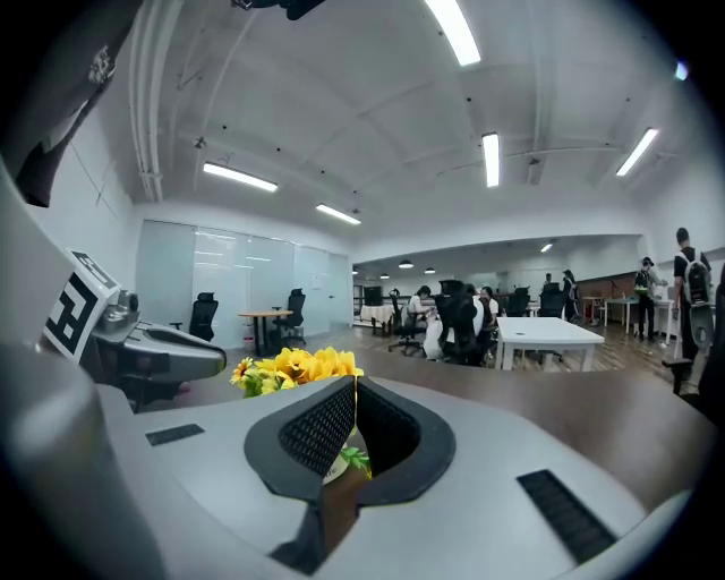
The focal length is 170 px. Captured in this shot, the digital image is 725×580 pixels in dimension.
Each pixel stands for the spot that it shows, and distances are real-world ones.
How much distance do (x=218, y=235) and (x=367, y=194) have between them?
3.87 m

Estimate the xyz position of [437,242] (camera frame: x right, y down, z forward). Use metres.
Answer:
(2.080, -1.275, 4.340)

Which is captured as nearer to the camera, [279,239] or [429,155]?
[429,155]

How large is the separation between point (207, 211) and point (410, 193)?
4.95 metres

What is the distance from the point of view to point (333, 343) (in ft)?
12.55

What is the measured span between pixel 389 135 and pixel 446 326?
3.30 metres

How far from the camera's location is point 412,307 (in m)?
2.82

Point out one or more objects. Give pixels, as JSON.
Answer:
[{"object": "flowers", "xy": [295, 365]}]

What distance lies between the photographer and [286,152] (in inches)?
107.37

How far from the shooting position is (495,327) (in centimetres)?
163.3

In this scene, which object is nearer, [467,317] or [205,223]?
[467,317]

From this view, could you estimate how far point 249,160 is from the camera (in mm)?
2530

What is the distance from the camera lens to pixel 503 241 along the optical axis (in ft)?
10.76

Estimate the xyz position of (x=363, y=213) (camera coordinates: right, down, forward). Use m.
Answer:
(0.066, -2.444, 5.213)

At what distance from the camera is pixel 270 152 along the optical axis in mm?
2574

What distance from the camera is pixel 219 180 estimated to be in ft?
8.84

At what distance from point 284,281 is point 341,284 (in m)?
2.06
